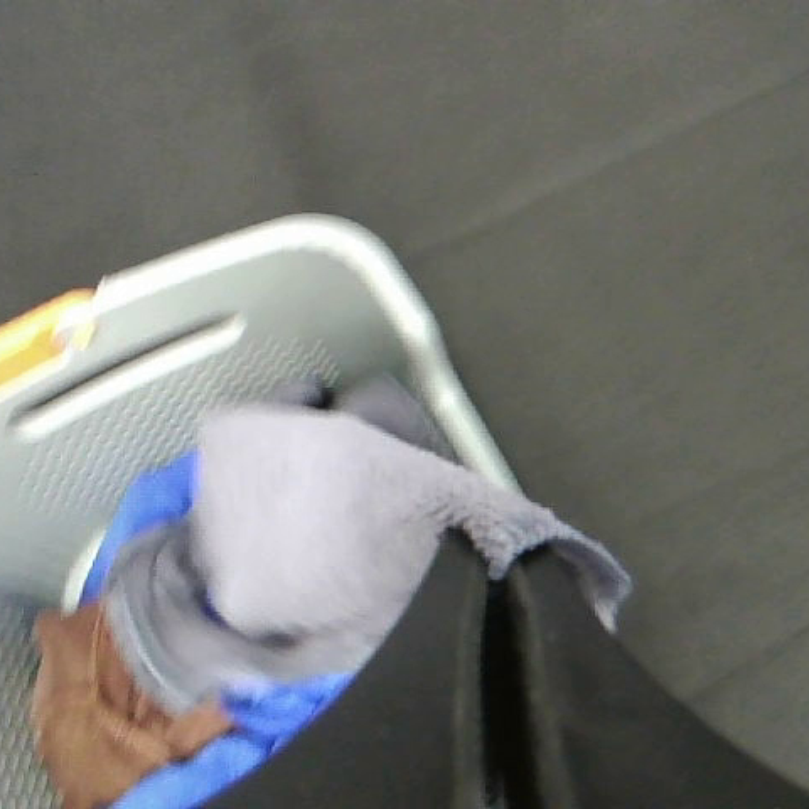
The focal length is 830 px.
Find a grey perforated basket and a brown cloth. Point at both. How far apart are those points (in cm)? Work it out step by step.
Grey perforated basket: at (290, 245), depth ≈ 37.3 cm
Brown cloth: at (95, 710), depth ≈ 40.9 cm
Offset in the image plane ≈ 24.5 cm
Depth offset = 40.9 − 37.3 = 3.6 cm
Straight-line distance = √(offset in the image plane² + depth offset²) = √(24.5² + 3.6²) = 24.8 cm
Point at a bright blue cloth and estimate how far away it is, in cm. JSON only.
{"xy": [273, 727], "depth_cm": 40.4}
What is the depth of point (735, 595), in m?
0.480
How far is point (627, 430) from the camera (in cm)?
52.1
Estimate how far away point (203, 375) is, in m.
0.427
